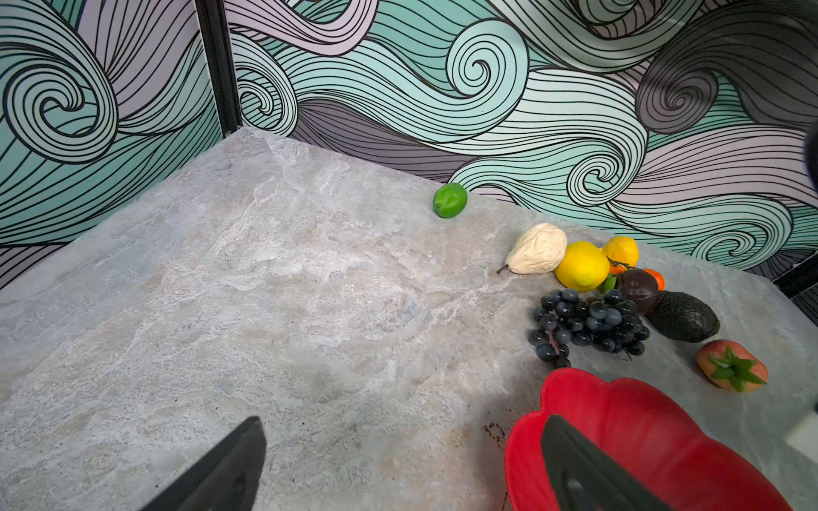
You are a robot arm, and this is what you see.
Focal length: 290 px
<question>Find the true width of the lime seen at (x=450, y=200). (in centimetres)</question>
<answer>The lime seen at (x=450, y=200): about 6.1 centimetres.</answer>
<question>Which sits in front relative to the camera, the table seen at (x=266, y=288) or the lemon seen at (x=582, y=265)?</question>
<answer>The table sits closer.</answer>
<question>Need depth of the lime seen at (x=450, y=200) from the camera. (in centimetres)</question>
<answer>47.7 centimetres or so.</answer>
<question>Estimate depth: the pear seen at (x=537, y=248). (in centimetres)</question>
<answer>Close to 41.9 centimetres.</answer>
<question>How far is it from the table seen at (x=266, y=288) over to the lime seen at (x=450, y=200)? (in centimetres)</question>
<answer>Roughly 30.3 centimetres in a straight line.</answer>
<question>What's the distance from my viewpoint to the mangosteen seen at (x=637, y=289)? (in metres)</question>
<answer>It's roughly 0.399 metres from the lens.</answer>
